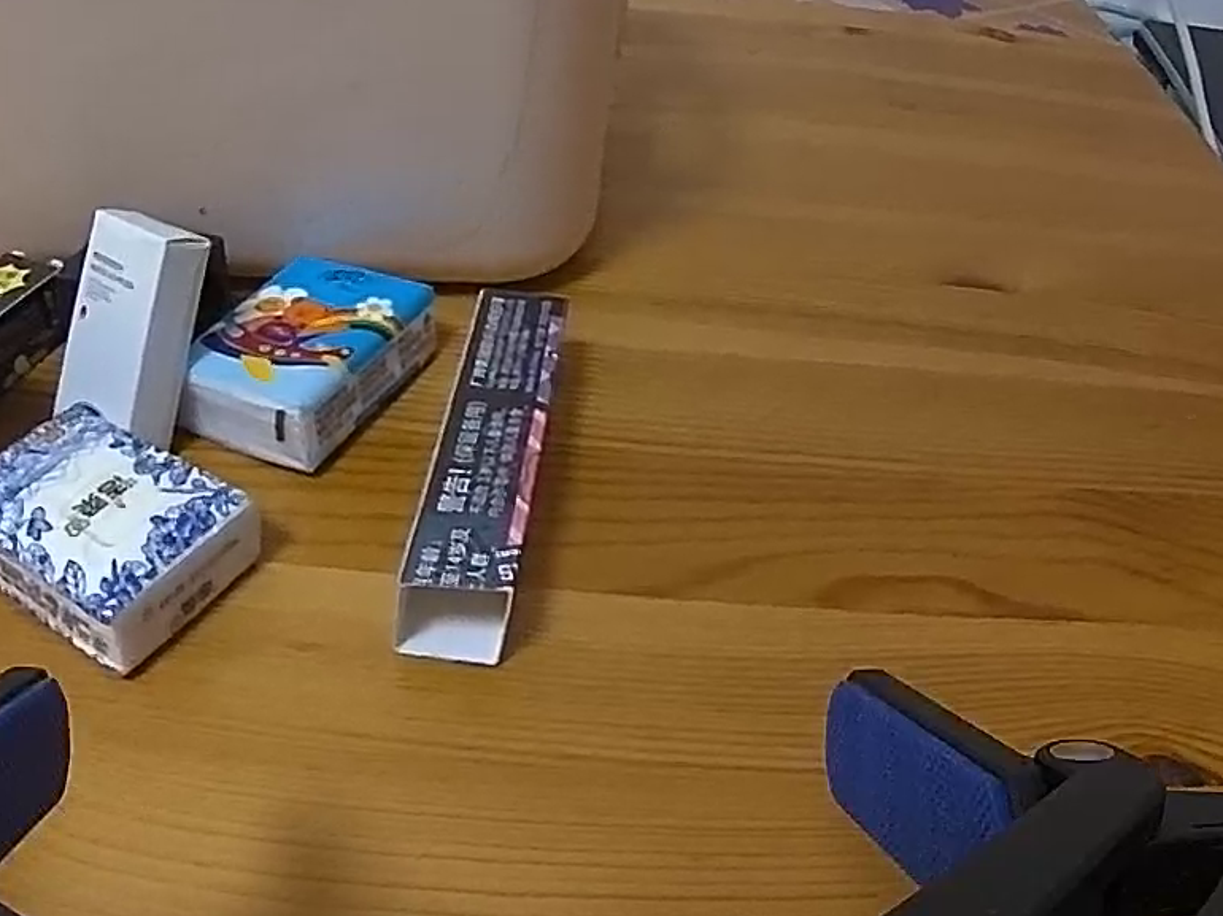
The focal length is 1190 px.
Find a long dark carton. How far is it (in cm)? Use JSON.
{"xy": [489, 469], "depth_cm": 26.9}
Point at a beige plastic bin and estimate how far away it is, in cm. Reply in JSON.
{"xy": [219, 40], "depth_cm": 30.6}
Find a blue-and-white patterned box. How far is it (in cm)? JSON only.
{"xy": [104, 527], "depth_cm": 25.7}
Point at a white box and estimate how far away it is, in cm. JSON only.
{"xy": [135, 321], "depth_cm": 29.2}
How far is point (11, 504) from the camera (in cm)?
26.3
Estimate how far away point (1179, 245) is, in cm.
39.6
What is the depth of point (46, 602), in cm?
25.6
